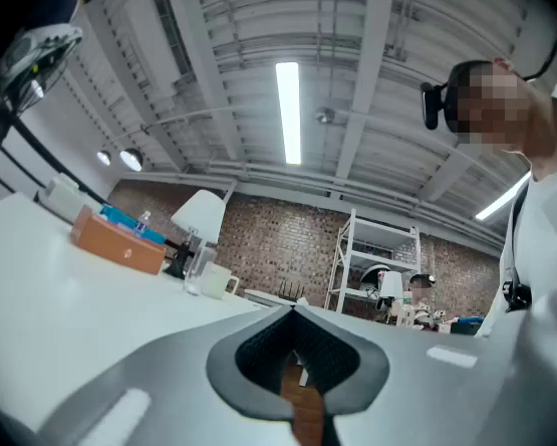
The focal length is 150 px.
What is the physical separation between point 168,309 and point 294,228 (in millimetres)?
2362

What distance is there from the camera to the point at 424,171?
1805 mm

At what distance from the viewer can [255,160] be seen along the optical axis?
115.82 inches

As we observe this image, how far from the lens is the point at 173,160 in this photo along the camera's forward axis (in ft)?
10.42

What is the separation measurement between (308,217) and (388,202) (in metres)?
1.43

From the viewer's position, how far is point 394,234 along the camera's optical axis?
1.66 metres

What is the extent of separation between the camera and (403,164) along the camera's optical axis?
6.230 feet

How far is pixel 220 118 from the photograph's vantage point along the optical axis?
76.10 inches

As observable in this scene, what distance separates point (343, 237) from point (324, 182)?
1.00 m

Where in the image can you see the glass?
(199,261)

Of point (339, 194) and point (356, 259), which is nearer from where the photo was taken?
point (356, 259)

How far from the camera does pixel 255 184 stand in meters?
3.04

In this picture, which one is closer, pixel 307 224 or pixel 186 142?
pixel 307 224

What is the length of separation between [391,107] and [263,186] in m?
2.46

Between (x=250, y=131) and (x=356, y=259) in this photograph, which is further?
(x=250, y=131)

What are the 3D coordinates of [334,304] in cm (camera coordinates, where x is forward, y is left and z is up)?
(185.1, -77.1, -114.0)

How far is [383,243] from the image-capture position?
2.01 meters

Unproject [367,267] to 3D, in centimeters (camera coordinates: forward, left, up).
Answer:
(186.9, -125.2, -62.5)
